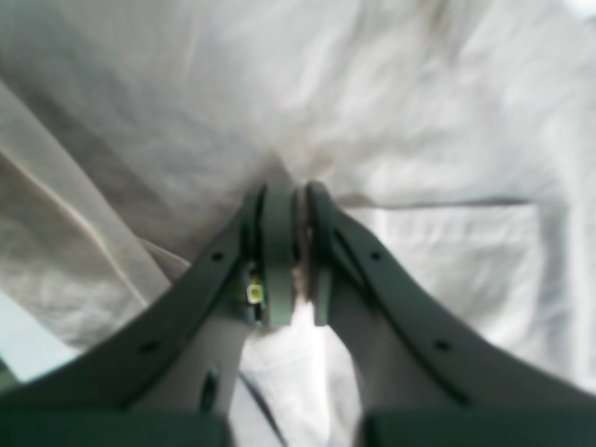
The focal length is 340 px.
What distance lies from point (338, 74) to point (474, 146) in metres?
0.073

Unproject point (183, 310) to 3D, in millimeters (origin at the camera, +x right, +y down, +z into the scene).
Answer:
(-22, 17, 67)

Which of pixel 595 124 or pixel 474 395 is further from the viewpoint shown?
pixel 595 124

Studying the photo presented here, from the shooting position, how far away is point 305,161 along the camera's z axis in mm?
159

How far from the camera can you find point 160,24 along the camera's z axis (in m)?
0.143

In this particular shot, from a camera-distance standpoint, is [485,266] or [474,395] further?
[485,266]

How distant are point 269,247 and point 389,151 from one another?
0.308ft

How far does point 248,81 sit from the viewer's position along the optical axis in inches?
5.92

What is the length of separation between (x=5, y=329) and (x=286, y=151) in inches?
6.59

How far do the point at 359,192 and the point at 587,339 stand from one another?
0.443 feet

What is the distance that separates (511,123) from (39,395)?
19.4 centimetres

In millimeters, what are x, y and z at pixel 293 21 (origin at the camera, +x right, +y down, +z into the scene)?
(-2, -89, 150)

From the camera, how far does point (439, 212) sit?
0.162 m

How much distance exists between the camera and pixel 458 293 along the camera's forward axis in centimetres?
16.7

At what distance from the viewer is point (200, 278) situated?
0.076m

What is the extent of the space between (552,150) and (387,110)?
82 mm

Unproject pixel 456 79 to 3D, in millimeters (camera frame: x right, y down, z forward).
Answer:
(76, -69, 162)

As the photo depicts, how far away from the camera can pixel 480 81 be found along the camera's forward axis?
162 millimetres

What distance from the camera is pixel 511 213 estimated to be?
0.164 m

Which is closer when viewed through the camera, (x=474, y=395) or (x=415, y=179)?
(x=474, y=395)

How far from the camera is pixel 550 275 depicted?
0.543ft
